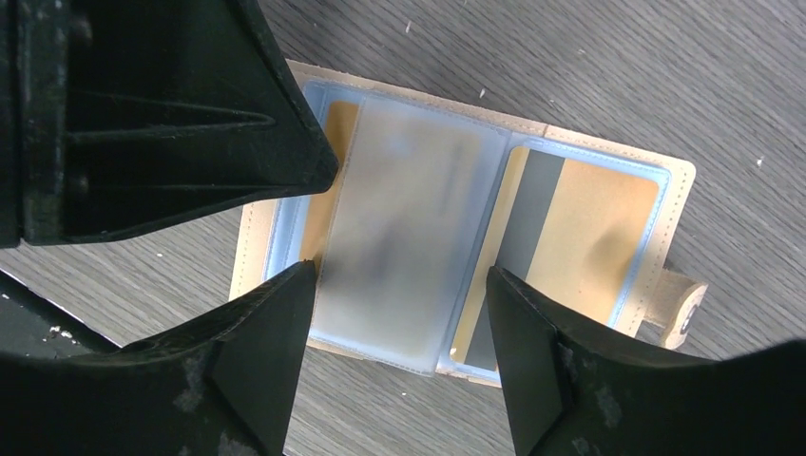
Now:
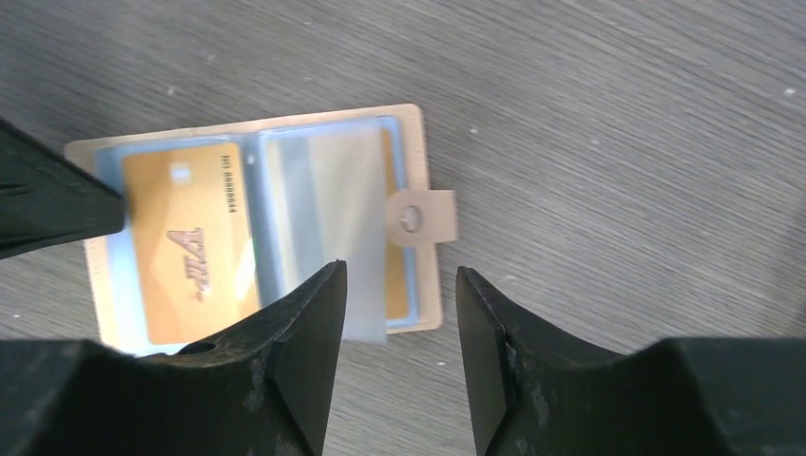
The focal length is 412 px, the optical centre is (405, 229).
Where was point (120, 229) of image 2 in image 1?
[325, 190]
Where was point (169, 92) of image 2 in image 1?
[406, 30]
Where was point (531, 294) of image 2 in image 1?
hidden
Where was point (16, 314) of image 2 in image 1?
[160, 253]
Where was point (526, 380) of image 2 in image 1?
on the gripper
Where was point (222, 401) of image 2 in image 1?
on the gripper
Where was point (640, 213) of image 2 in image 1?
out of view
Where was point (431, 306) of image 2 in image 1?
hidden
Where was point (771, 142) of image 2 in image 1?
out of view
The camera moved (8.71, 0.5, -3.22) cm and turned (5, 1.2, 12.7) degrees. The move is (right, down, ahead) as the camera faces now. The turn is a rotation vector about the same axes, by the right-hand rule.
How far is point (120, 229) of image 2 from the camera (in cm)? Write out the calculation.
Same point in image 1: (325, 190)
Lens distortion: small
Without the rotation = (325, 190) rotated by (-5, -1.2, -12.7) degrees = (314, 245)
Parallax in x = 314 - 120 = 194 px
Pixels from centre = 314 - 405 = -91 px
Depth = (focal length * move right - pixels from centre * move ahead) / parallax = (412 * 8.71 - (-91) * (-3.22)) / 194 = (3588.52 - 293.02) / 194 = 3295.5 / 194 = 17.0 cm
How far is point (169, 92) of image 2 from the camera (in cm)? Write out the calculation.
Same point in image 1: (406, 30)
Lens distortion: small
Without the rotation = (406, 30) rotated by (-5, -1.2, -12.7) degrees = (359, 78)
Parallax in x = 359 - 169 = 190 px
Pixels from centre = 359 - 405 = -46 px
Depth = (focal length * move right - pixels from centre * move ahead) / parallax = (412 * 8.71 - (-46) * (-3.22)) / 190 = (3588.52 - 148.12) / 190 = 3440.4 / 190 = 18.1 cm
